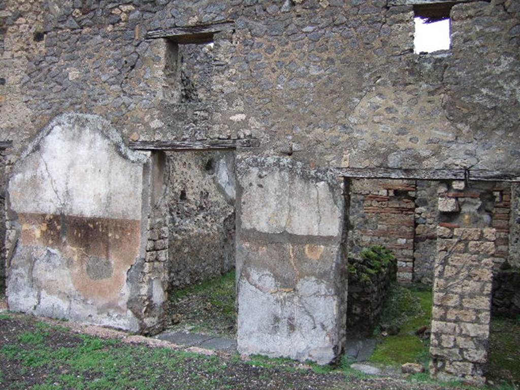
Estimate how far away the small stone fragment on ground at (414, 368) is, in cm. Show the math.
Edge pixels: (401, 367), (424, 369)
Actual size ~ 23.8 cm
Size in pixels = sqrt((424 - 401)**2 + (369 - 367)**2) = 23 px
Focal length ~ 510 px
Distance = focal length * actual size / size in pixels = 510 * 23.8 / 23 = 527.7 cm
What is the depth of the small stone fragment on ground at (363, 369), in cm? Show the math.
Edge pixels: (350, 364), (381, 372)
Actual size ~ 33.0 cm
Size in pixels = sqrt((381 - 350)**2 + (372 - 364)**2) = 32 px
Distance = focal length * actual size / size in pixels = 510 * 33.0 / 32 = 525.9 cm
